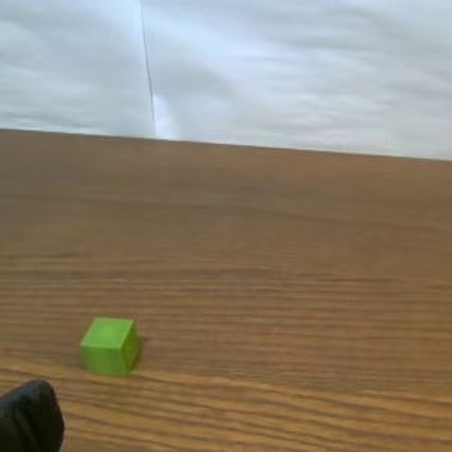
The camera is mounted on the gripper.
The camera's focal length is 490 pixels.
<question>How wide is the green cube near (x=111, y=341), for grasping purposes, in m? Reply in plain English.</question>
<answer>Measured across, the green cube near (x=111, y=341) comes to 0.037 m.</answer>
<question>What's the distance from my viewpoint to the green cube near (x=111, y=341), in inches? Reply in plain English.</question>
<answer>Seen from the camera, the green cube near (x=111, y=341) lies at a depth of 12.3 in.</answer>
